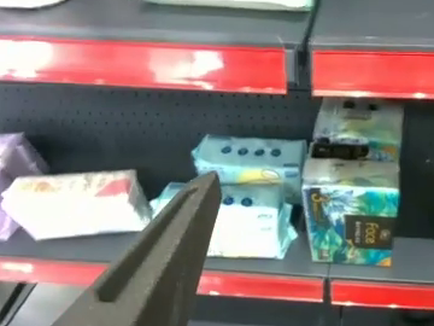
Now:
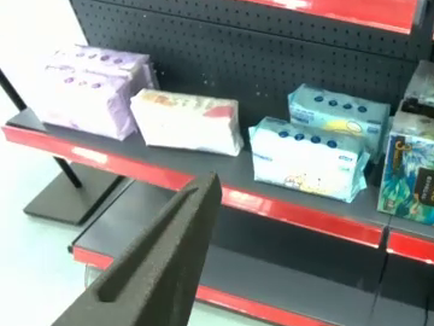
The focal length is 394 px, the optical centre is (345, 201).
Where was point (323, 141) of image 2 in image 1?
[237, 201]
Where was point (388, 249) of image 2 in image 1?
[334, 301]
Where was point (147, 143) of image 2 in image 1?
[36, 238]
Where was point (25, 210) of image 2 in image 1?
out of view
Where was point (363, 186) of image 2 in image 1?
[293, 236]
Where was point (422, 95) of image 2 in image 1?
[333, 133]
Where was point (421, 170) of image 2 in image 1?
[347, 217]
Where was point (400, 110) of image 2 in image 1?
[311, 156]
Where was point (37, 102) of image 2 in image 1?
out of view
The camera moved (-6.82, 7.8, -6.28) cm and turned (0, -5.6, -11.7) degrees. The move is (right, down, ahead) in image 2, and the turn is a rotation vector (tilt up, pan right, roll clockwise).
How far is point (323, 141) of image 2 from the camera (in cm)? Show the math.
Match in image 1: (237, 201)
Lens distortion: small
Corrected for the turn = (237, 201) rotated by (0, 5.6, 11.7) degrees = (279, 183)
Parallax in x = 279 − 323 = -44 px
Pixels from centre = 279 − 345 = -66 px
Depth = (focal length × move right − pixels from centre × move ahead) / parallax = (394 × (-6.82) − (-66) × (-6.28)) / (-44) = (-2687.08 − 414.48) / (-44) = -3101.56 / (-44) = 70.5 cm
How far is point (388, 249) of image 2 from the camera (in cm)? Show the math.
Match in image 1: (334, 301)
Lens distortion: small
Corrected for the turn = (334, 301) rotated by (0, 5.6, 11.7) degrees = (352, 301)
Parallax in y = 301 − 249 = 52 px
Pixels from centre = 301 − 201 = 100 px
Depth = (focal length × move down − pixels from centre × move ahead) / parallax = (394 × 7.8 − 100 × (-6.28)) / 52 = (3073.2 − (-628)) / 52 = 3701.2 / 52 = 71.2 cm
